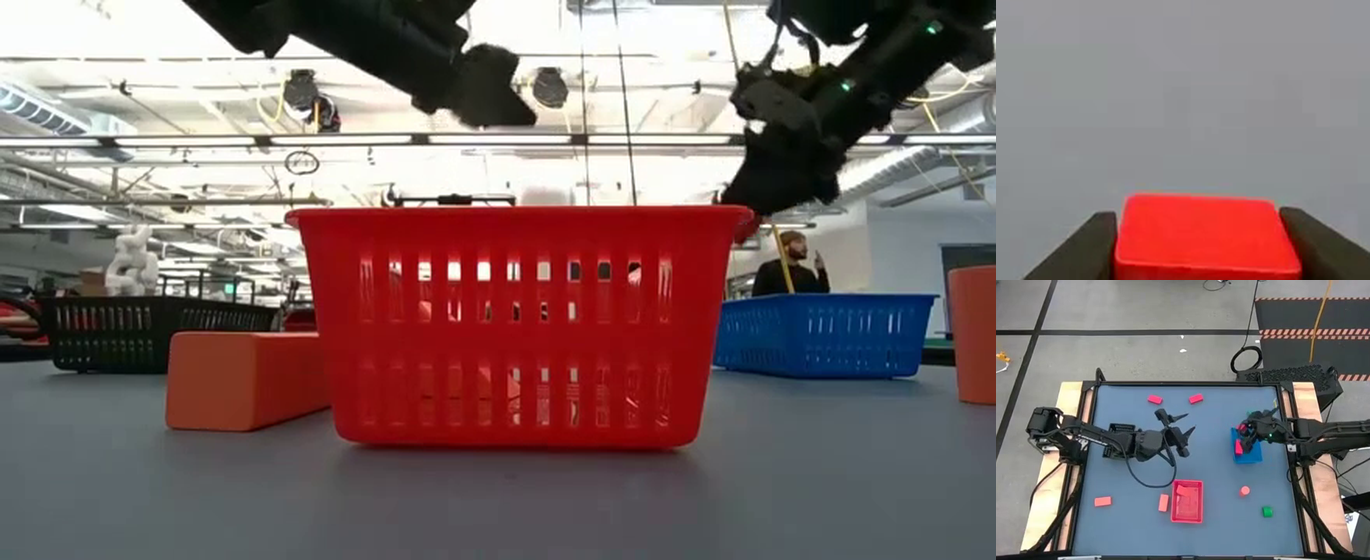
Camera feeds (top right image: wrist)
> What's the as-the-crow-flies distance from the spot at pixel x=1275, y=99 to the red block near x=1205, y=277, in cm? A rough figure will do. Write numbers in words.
twenty centimetres
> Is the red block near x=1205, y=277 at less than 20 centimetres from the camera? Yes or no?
yes
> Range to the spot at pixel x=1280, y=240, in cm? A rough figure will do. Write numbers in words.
nine centimetres
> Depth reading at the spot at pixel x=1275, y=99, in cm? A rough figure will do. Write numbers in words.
twenty-seven centimetres
